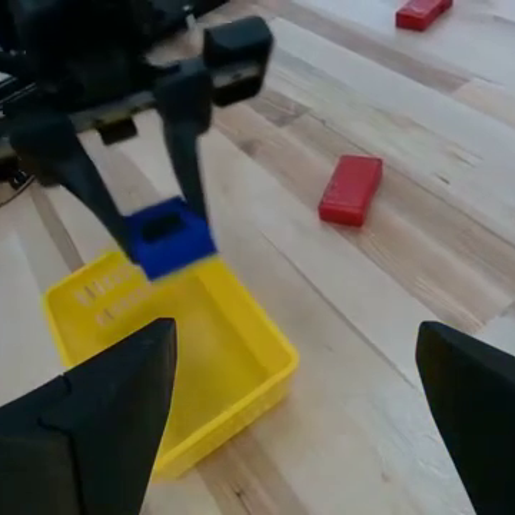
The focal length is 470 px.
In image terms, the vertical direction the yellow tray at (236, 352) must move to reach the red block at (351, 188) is up.
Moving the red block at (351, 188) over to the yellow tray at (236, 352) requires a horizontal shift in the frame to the left.
